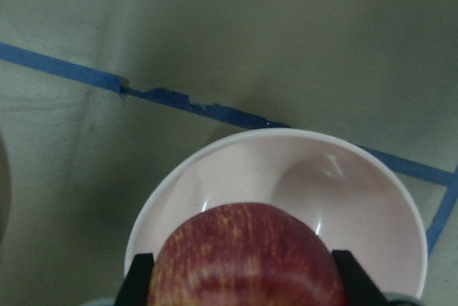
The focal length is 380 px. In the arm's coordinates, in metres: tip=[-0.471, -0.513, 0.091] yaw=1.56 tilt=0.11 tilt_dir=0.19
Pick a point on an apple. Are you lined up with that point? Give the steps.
Apple: at (242, 265)
Spot straight below the gripper: (227, 192)
Offset right in the picture ≈ -0.003 m
Offset up in the picture ≈ 0.025 m (as if seen from straight overhead; perspective puts the point's pixel below the landing spot)
Picture right, in the arm's axes = (cos(yaw), sin(yaw)) = (cos(1.56), sin(1.56)) = (0.011, 1.000)
Picture up, in the arm's axes = (-sin(yaw), cos(yaw)) = (-1.000, 0.011)
Move = offset right × picture right + offset up × picture up = -0.003 × (0.011, 1.000) + 0.025 × (-1.000, 0.011) = (-0.025, -0.003) m
Target = tip + move = (-0.471, -0.513) + (-0.025, -0.003) = (-0.496, -0.516) m
Distance to move = √((-0.025)² + (-0.003)²) = 0.025 m
Lined up (within 0.02 m)? 0.025 ≥ 0.02, so no
